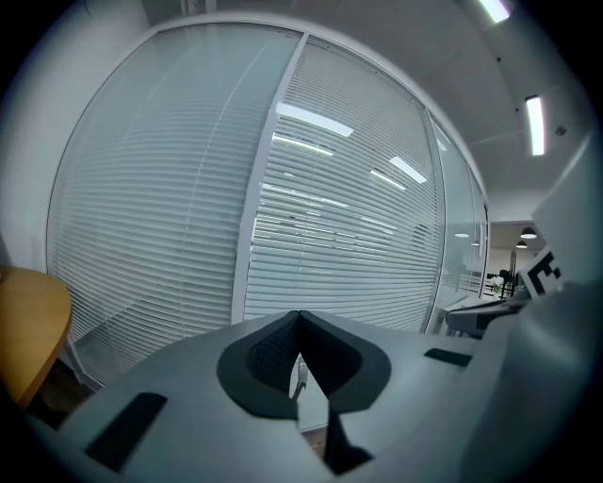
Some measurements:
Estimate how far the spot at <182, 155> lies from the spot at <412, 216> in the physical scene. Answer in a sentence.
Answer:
The distance of the spot at <412, 216> from the spot at <182, 155> is about 0.767 m.
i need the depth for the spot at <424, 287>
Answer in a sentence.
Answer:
From where the picture was taken, the spot at <424, 287> is about 0.529 m away.
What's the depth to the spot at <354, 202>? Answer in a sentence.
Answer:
Measured from the camera, the spot at <354, 202> is 0.395 m away.
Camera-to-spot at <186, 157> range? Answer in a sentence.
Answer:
Along the camera's viewing axis, the spot at <186, 157> is 0.255 m out.
